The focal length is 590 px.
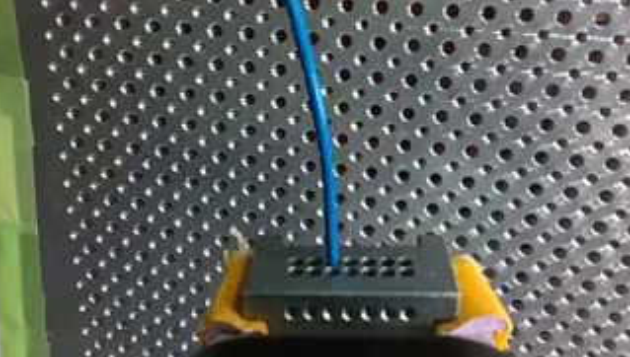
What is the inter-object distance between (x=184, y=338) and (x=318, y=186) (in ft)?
0.539

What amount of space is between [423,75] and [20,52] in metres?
0.262

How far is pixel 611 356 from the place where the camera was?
0.380m

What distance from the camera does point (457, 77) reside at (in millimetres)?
346

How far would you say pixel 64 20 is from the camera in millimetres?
391

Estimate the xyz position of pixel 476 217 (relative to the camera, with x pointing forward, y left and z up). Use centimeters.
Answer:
(37.0, -10.2, -2.5)

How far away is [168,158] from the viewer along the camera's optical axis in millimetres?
403

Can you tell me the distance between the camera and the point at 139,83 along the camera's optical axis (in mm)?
390

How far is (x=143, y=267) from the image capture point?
43.5 cm

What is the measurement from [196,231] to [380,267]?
1.036 feet

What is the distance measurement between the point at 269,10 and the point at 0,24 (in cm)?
18.0

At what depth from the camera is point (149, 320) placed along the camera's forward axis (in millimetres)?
450

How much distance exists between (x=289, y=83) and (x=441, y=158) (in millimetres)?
105

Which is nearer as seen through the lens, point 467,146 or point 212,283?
point 467,146

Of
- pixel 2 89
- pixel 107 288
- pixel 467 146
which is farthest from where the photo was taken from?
pixel 107 288

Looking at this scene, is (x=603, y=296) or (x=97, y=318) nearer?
(x=603, y=296)

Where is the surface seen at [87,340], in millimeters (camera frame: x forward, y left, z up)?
(468, 175, -125)

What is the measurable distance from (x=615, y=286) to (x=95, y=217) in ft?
1.153

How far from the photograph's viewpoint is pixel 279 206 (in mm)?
397

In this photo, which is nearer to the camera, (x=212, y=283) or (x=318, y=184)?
(x=318, y=184)

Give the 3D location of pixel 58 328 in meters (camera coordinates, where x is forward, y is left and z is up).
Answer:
(0.471, 0.199, -0.117)

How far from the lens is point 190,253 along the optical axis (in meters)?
0.423

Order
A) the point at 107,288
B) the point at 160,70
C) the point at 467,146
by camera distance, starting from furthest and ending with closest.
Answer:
the point at 107,288 → the point at 160,70 → the point at 467,146
